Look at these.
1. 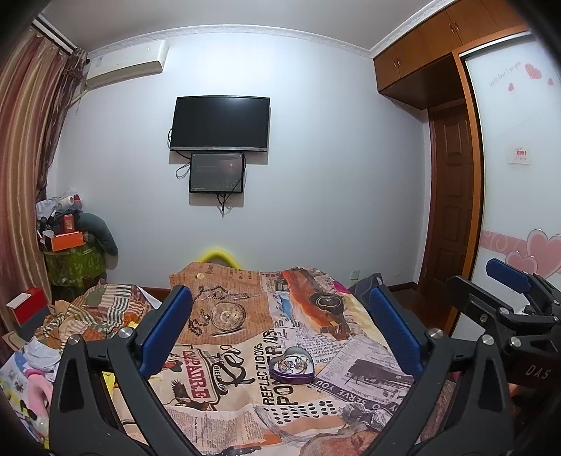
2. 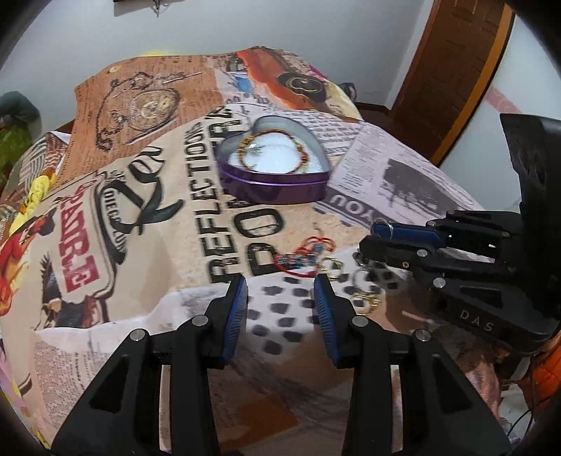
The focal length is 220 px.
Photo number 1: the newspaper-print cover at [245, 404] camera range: 1 ft
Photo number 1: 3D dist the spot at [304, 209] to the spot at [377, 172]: 3 ft
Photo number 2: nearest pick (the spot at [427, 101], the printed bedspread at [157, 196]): The printed bedspread at [157, 196]
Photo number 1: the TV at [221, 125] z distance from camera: 5 ft
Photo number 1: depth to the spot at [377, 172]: 6 ft
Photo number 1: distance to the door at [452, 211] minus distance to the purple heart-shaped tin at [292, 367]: 4 ft
